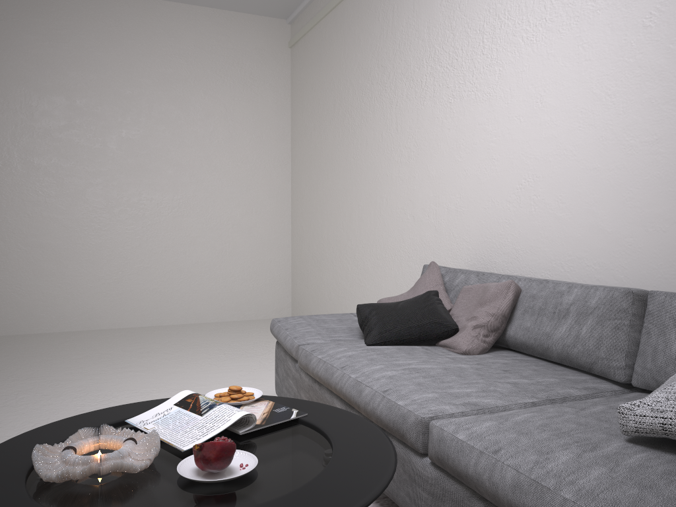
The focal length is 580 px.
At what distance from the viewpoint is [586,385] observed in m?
1.98

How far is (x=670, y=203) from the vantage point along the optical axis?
2204 millimetres

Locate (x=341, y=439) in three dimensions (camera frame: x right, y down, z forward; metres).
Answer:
(-0.05, 0.45, 1.40)

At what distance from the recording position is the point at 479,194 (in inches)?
129

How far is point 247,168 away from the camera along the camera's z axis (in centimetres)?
616

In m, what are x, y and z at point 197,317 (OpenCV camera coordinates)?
(-1.69, 0.65, 6.00)

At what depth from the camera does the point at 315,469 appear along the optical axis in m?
1.26

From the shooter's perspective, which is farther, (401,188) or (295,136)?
(295,136)

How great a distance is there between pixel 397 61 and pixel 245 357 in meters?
2.43

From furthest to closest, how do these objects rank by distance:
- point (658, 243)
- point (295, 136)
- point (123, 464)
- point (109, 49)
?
point (295, 136)
point (109, 49)
point (658, 243)
point (123, 464)

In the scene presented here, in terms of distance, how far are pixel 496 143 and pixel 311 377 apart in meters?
1.60

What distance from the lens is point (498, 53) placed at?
311 centimetres

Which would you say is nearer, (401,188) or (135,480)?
(135,480)

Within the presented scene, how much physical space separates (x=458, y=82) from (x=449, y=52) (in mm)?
221

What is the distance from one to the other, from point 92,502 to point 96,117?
5182 millimetres

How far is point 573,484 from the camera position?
118 cm

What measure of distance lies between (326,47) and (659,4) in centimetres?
358

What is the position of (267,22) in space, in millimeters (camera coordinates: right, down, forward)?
(-1000, -2448, 6189)

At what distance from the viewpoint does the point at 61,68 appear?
540cm

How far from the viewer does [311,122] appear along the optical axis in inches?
226

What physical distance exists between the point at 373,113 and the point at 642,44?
243 centimetres

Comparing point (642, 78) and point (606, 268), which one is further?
point (606, 268)

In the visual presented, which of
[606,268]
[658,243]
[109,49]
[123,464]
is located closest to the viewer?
[123,464]
